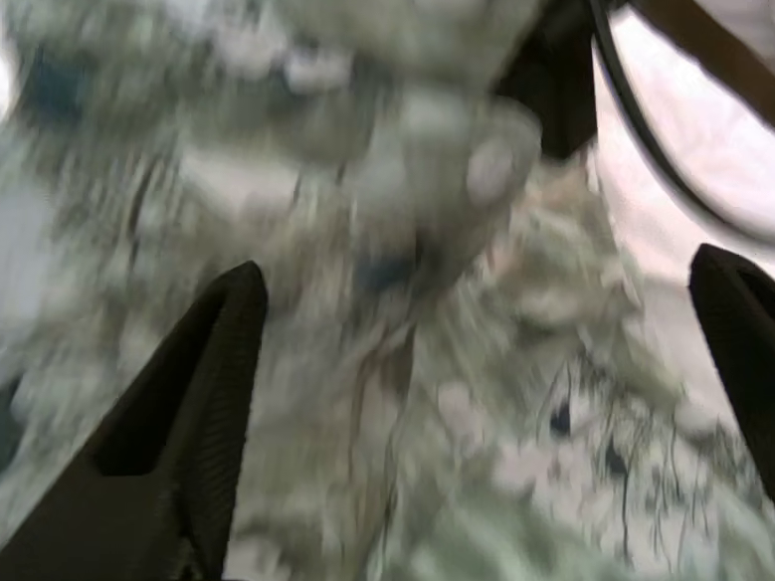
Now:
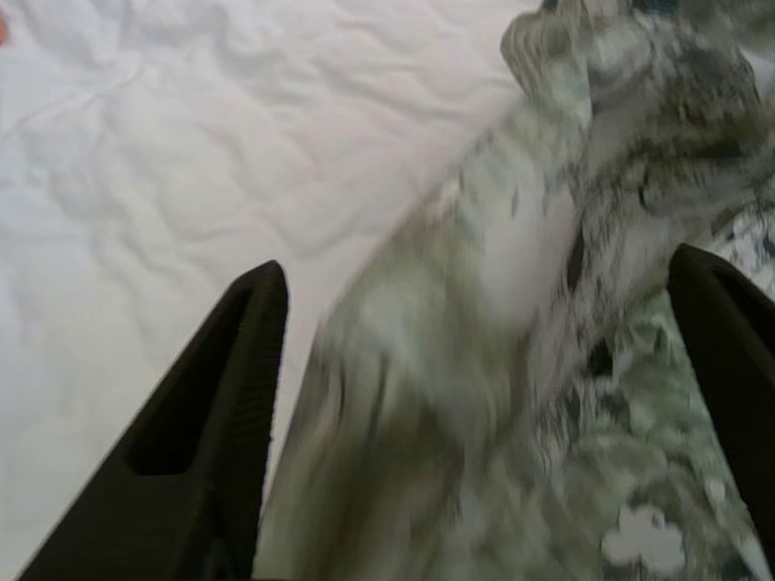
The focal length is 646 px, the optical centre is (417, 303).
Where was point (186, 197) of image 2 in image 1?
out of view
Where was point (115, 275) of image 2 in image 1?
out of view
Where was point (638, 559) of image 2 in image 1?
out of view
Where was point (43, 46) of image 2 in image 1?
out of view
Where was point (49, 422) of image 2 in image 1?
out of view
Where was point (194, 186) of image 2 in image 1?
out of view
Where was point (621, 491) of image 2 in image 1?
out of view
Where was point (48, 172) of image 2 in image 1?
out of view
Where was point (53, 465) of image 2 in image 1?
out of view
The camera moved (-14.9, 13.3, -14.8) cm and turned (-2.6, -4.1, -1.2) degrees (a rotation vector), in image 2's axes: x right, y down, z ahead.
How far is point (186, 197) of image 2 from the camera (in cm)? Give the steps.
Match in image 1: out of view, so can't triangulate
Estimated depth ≈ 53.2 cm
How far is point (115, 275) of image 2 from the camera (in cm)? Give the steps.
Match in image 1: out of view, so can't triangulate
Estimated depth ≈ 50.4 cm
